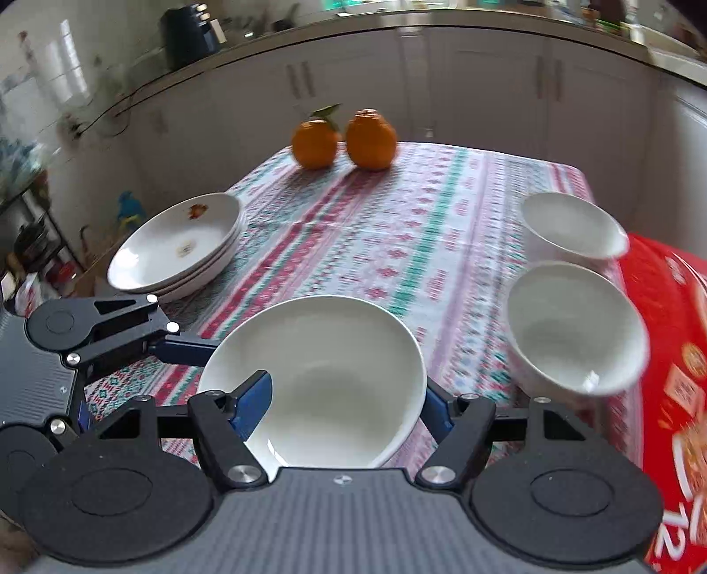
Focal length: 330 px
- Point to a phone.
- No phone in view, so I can't say.
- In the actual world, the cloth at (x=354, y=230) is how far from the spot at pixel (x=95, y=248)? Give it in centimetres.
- about 157.6 centimetres
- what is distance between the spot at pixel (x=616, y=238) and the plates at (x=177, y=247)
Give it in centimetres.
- about 50.2 centimetres
